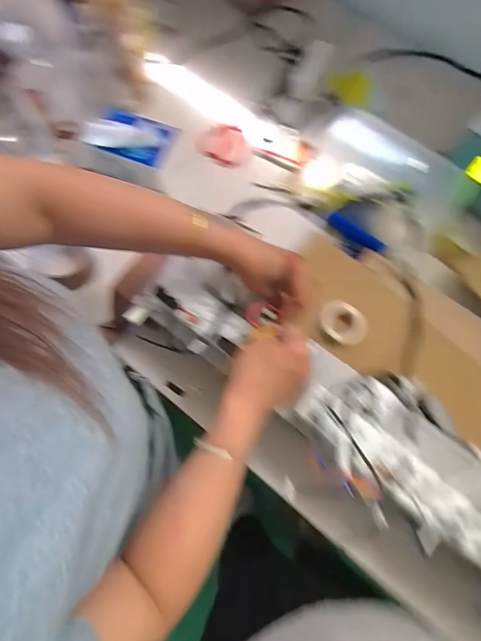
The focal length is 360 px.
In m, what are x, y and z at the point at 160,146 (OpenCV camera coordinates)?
(-0.130, -0.280, 0.593)

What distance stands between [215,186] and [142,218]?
366 millimetres

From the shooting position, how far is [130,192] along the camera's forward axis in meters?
0.374

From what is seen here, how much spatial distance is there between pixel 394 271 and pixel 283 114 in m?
0.396

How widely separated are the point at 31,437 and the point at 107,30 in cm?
66.1

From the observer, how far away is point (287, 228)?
0.689 m

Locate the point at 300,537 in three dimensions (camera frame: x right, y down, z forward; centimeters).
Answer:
(19.6, 70.9, 113.1)

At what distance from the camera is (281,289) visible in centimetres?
41.9

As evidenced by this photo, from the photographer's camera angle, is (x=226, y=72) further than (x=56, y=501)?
Yes

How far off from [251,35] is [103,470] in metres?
0.896

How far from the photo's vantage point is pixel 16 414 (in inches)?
8.93

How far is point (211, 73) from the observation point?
76.6 centimetres

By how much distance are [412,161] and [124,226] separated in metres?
0.479

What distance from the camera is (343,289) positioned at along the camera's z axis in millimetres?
563

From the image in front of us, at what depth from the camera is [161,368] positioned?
54.7 cm

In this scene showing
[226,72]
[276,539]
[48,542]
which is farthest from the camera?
[276,539]

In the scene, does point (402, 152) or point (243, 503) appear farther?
point (243, 503)

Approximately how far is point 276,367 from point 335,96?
24.40 inches

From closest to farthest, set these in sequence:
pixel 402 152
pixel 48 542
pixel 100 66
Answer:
pixel 48 542, pixel 402 152, pixel 100 66

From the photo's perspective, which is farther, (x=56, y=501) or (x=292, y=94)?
(x=292, y=94)

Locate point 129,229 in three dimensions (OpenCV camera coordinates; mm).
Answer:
(-119, -97, 390)

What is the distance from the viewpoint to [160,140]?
59.0cm

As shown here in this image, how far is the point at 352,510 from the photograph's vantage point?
0.468m
